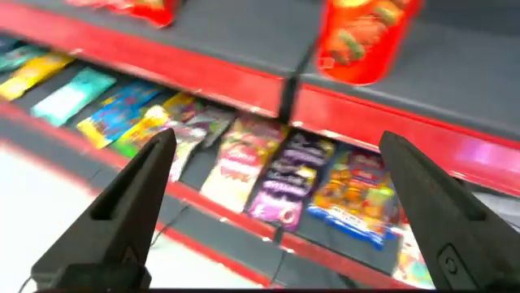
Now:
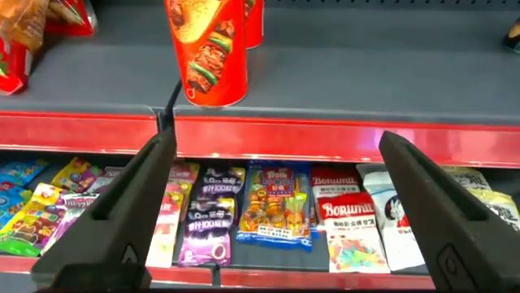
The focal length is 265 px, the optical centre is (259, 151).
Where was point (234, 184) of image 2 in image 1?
[319, 156]
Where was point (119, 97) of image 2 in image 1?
[251, 49]
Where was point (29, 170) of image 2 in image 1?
[149, 91]
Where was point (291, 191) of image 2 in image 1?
[377, 183]
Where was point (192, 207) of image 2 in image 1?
[274, 165]
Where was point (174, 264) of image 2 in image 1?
[245, 211]
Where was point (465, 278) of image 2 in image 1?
on the gripper
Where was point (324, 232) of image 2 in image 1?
[399, 236]
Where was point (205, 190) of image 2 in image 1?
[289, 154]
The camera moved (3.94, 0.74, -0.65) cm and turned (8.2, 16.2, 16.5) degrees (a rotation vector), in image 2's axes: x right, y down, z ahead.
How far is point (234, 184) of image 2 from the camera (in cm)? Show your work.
Same point in image 1: (319, 156)
Lens distortion: small
Without the rotation = (319, 156) rotated by (-8.2, -16.2, -16.5) degrees = (249, 187)
Shift in x = 249 - 234 = 15 px
Pixels from centre = 249 - 259 = -10 px
Depth = (focal length * move right - pixels from centre * move ahead) / shift = (265 * 3.94 - (-10) * (-0.65)) / 15 = (1044.1 - 6.5) / 15 = 1037.6 / 15 = 69.2 cm
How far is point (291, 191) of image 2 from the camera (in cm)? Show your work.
Same point in image 1: (377, 183)
Lens distortion: small
Without the rotation = (377, 183) rotated by (-8.2, -16.2, -16.5) degrees = (307, 195)
Shift in x = 307 - 291 = 16 px
Pixels from centre = 307 - 259 = 48 px
Depth = (focal length * move right - pixels from centre * move ahead) / shift = (265 * 3.94 - 48 * (-0.65)) / 16 = (1044.1 - (-31.2)) / 16 = 1075.3 / 16 = 67.2 cm
